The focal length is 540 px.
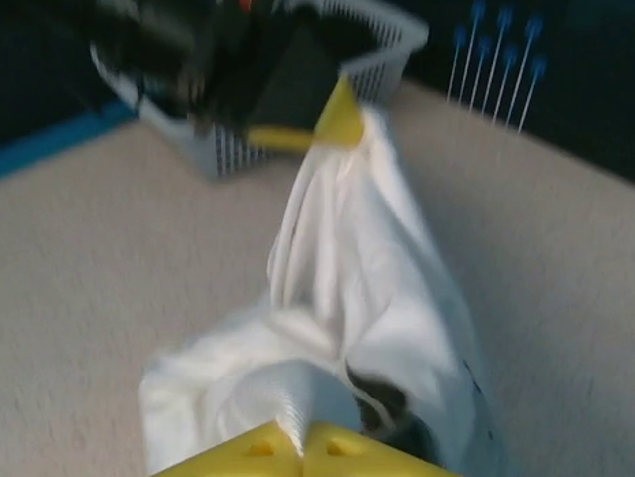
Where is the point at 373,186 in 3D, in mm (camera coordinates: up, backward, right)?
(27, -284, 29)

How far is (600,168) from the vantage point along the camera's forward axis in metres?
0.611

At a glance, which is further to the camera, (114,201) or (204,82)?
(114,201)

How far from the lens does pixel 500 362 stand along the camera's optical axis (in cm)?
43.6

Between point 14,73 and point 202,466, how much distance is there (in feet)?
2.406

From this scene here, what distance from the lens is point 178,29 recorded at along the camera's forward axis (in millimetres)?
253

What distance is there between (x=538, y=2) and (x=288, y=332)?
18.83 inches

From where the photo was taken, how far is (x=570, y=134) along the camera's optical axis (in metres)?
0.619

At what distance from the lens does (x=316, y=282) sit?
319 millimetres

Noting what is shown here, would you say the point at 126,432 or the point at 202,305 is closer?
the point at 126,432

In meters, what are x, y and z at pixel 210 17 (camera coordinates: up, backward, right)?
(0.101, -0.242, -0.049)

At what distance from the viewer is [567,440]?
0.388 metres

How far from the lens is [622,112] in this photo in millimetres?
564

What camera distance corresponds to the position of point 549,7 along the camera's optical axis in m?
0.573

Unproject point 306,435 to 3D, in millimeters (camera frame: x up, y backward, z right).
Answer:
(-30, -82, -2)

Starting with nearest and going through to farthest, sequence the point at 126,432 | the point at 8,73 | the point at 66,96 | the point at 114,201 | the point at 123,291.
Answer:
1. the point at 126,432
2. the point at 123,291
3. the point at 114,201
4. the point at 8,73
5. the point at 66,96

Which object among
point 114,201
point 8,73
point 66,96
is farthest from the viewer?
point 66,96

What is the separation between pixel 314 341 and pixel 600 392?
0.840 feet

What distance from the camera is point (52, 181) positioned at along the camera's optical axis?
2.044ft

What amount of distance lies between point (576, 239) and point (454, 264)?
12.8 centimetres

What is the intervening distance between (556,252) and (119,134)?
539mm

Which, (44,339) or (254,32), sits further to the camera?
(44,339)

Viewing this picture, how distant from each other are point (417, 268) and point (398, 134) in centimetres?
46.6
